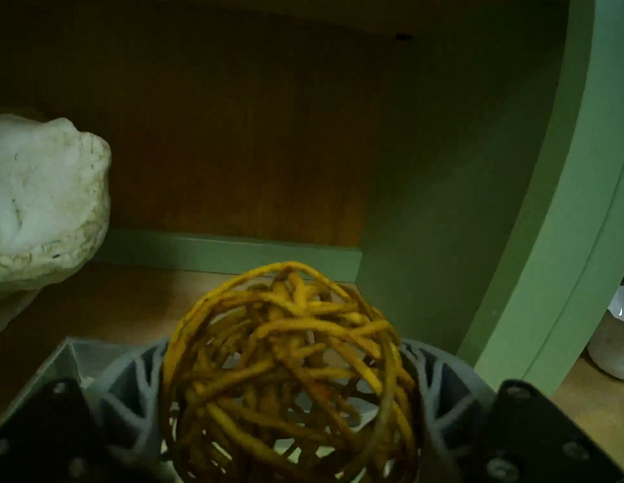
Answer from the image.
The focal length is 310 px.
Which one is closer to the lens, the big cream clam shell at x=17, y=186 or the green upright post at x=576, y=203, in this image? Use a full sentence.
From the camera's viewpoint, the closer of the big cream clam shell at x=17, y=186 and the green upright post at x=576, y=203 is the green upright post.
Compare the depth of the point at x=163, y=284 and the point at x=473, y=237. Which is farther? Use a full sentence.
Of the pair the point at x=163, y=284 and the point at x=473, y=237, the one farther out is the point at x=163, y=284.
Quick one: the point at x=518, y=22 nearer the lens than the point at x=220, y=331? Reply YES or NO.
NO
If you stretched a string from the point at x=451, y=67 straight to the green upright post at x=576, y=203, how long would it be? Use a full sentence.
The distance of the point at x=451, y=67 from the green upright post at x=576, y=203 is about 18.2 cm.
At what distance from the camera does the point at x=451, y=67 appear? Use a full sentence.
The distance from the camera to the point at x=451, y=67 is 26.8 cm.
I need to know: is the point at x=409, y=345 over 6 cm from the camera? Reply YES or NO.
YES
